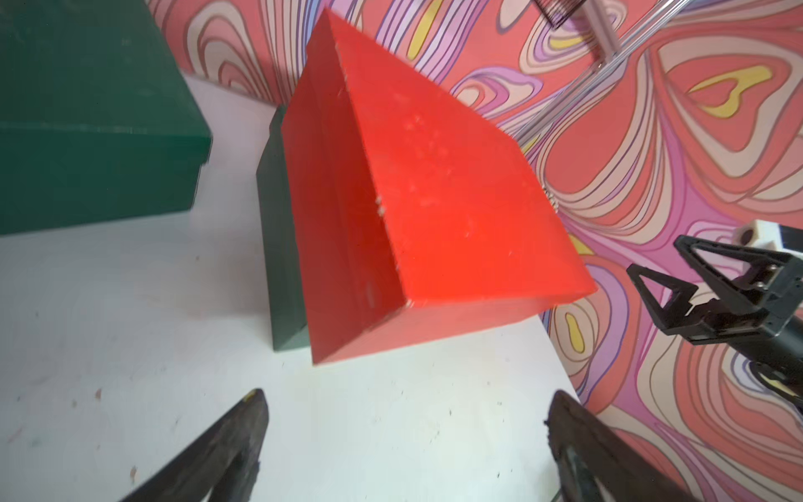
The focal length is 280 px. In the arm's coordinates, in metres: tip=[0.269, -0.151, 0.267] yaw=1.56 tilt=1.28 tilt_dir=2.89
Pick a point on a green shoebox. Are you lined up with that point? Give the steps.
Green shoebox: at (107, 137)
Where the gripper would land if lowered straight down: (225, 472)
Offset right in the image: about -0.174 m
Offset up in the image: about 0.173 m
Image right, in the arm's axes = (cos(yaw), sin(yaw)) = (cos(1.56), sin(1.56)) = (0.011, 1.000)
Image up, in the arm's axes = (-sin(yaw), cos(yaw)) = (-1.000, 0.011)
Move = offset right * image right + offset up * image up = -0.174 * (0.011, 1.000) + 0.173 * (-1.000, 0.011) = (-0.175, -0.172) m
New position = tip + move = (0.269, -0.151) + (-0.175, -0.172) = (0.094, -0.323) m
Distance to move = sqrt((-0.175)^2 + (-0.172)^2) = 0.245 m
Lined up (within 0.02 m)? 0.245 >= 0.02, so no
